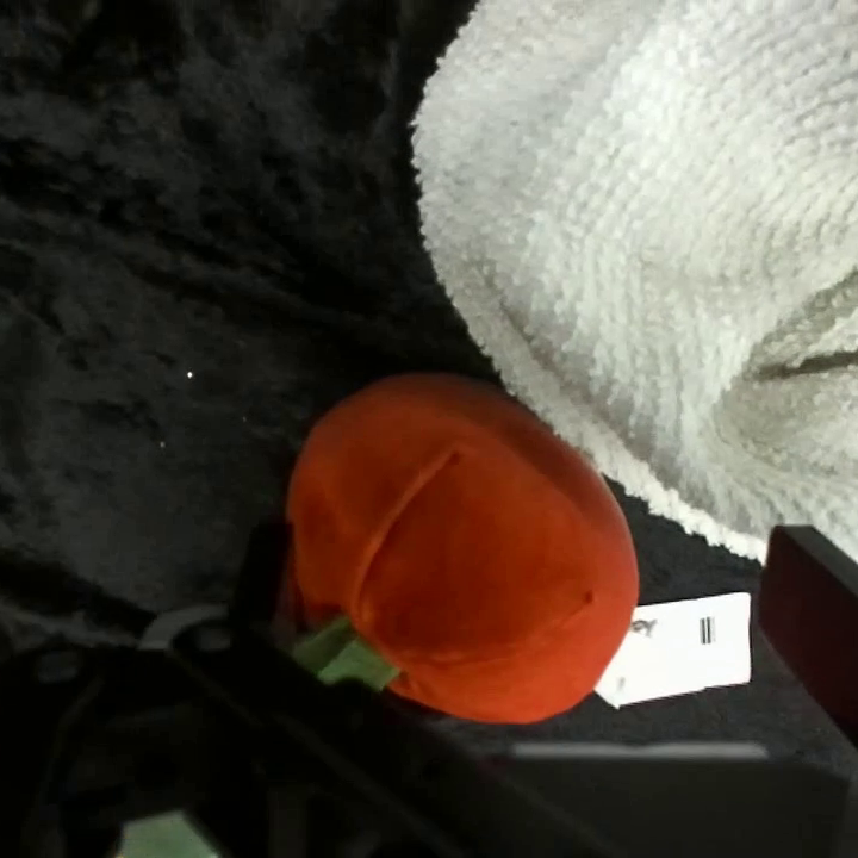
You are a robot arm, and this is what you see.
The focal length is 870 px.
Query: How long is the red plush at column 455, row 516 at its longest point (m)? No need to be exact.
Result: 0.08 m.
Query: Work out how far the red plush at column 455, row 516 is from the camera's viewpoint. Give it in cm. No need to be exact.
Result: 17 cm.
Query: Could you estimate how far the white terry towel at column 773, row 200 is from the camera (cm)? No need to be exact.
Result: 17 cm.
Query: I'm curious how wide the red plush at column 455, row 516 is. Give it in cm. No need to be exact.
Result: 6 cm.
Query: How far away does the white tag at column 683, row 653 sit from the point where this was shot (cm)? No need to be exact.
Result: 26 cm.
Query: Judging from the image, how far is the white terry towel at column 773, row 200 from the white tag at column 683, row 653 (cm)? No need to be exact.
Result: 14 cm.
